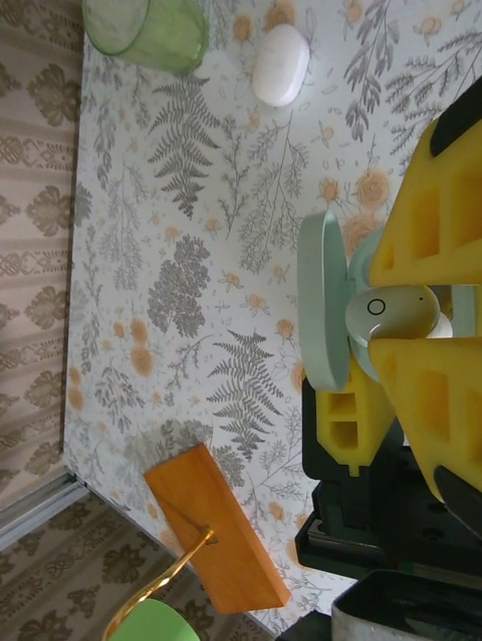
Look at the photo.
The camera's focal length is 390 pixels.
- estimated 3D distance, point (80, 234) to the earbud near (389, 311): 531 millimeters
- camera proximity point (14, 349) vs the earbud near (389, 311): The earbud near (389, 311)
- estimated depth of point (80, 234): 542 millimeters
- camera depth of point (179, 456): 502 millimeters
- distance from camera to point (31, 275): 539 millimeters
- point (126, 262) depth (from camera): 506 millimeters
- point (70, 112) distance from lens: 503 millimeters
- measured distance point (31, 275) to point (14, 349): 114 millimeters
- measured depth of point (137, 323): 518 millimeters
